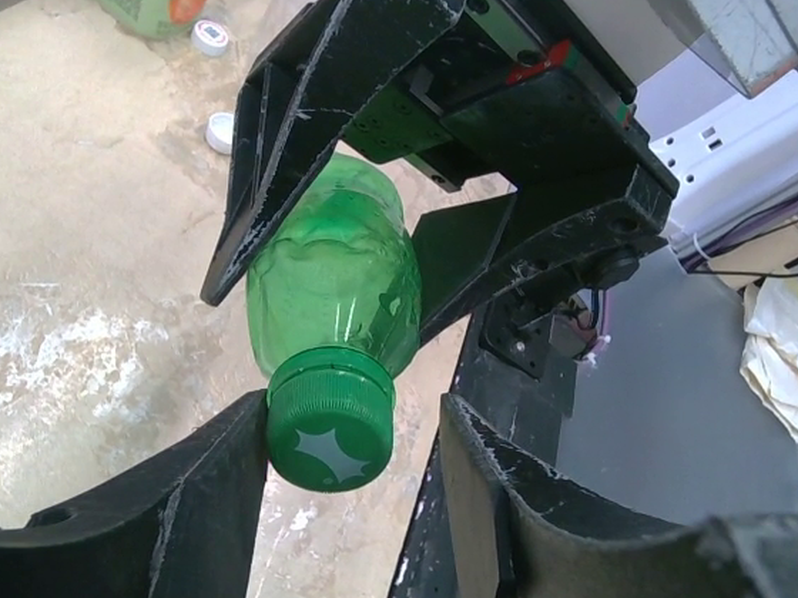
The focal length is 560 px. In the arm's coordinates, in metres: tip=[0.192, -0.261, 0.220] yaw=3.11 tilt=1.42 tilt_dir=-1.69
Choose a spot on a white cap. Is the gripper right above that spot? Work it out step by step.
White cap: pixel (221, 123)
Going straight down, the gripper lands at: (353, 405)
Gap right in the picture ≈ -0.028 m
Gap up in the picture ≈ 0.295 m
Picture right, in the arm's axes = (cos(yaw), sin(yaw)) = (cos(3.11), sin(3.11)) = (-1.000, 0.032)
Picture up, in the arm's axes = (-sin(yaw), cos(yaw)) = (-0.032, -1.000)
Move = gap right × picture right + gap up × picture up = -0.028 × (-1.000, 0.032) + 0.295 × (-0.032, -1.000) = (0.019, -0.296) m
New position = tip + move = (0.192, -0.261) + (0.019, -0.296) = (0.211, -0.557) m
Distance to move = √(0.019² + (-0.296)²) = 0.297 m
Lined up (within 0.02 m)? 0.297 ≥ 0.02, so no
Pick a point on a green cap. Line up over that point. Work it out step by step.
Green cap: pixel (328, 393)
Going straight down, the gripper lands at: (353, 405)
Gap right in the picture ≈ -0.017 m
Gap up in the picture ≈ -0.008 m (measured parallel to the ground, though from here the point appears above the landing spot)
Picture right, in the arm's axes = (cos(yaw), sin(yaw)) = (cos(3.11), sin(3.11)) = (-1.000, 0.032)
Picture up, in the arm's axes = (-sin(yaw), cos(yaw)) = (-0.032, -1.000)
Move = gap right × picture right + gap up × picture up = -0.017 × (-1.000, 0.032) + (-0.008) × (-0.032, -1.000) = (0.017, 0.007) m
New position = tip + move = (0.192, -0.261) + (0.017, 0.007) = (0.209, -0.254) m
Distance to move = √(0.017² + 0.007²) = 0.018 m
Lined up before moving (within 0.02 m)? 0.018 < 0.02, so yes
